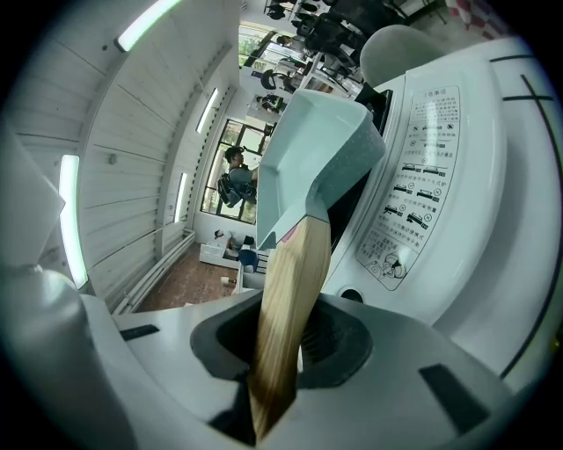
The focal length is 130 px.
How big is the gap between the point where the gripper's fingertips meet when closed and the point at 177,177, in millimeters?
4100

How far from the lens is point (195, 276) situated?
300.0cm

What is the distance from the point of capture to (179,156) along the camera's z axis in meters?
2.597

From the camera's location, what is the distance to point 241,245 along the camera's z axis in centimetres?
421.8

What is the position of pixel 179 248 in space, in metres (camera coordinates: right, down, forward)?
(-3.041, 0.685, 3.341)

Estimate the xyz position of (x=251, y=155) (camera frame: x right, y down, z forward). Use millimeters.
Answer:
(-1165, -2589, 4514)

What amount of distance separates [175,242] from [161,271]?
148.4 centimetres

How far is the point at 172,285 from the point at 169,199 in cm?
210.0

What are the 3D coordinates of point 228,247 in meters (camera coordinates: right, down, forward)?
(-1.779, 0.729, 4.142)

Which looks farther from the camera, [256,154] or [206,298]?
[256,154]

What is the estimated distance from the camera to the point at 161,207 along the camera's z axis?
2.363 m

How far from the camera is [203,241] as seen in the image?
4.679m

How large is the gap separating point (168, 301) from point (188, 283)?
72.0cm

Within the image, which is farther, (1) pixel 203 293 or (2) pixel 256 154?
(2) pixel 256 154

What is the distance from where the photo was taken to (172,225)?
10.653ft

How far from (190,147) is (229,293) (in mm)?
4042

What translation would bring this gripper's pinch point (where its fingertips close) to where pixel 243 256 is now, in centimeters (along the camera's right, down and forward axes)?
(-97.8, 72.3, 309.5)

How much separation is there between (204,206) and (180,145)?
2653mm

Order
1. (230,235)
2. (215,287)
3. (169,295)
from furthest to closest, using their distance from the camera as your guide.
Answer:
(230,235), (215,287), (169,295)

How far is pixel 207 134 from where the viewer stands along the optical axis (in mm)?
3656

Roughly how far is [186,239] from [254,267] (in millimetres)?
2536

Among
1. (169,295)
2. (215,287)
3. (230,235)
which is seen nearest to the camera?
(169,295)

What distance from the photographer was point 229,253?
4.267 meters

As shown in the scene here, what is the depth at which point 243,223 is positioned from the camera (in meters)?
4.969

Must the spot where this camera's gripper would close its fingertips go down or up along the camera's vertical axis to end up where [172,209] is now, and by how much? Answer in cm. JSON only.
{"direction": "up", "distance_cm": 48.2}
